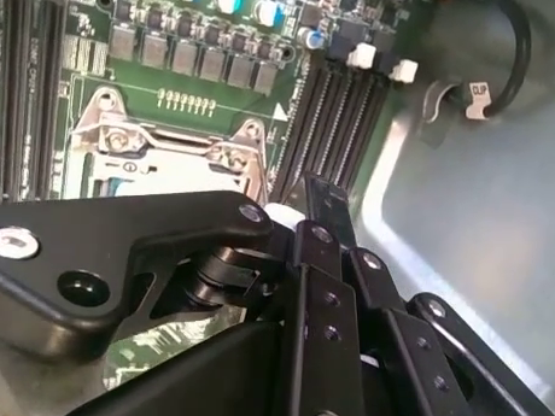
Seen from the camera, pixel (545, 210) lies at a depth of 15 centimetres.
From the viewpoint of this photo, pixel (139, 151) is 18 centimetres away.
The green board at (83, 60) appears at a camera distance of 17 centimetres.
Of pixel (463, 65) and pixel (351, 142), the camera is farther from pixel (351, 142).
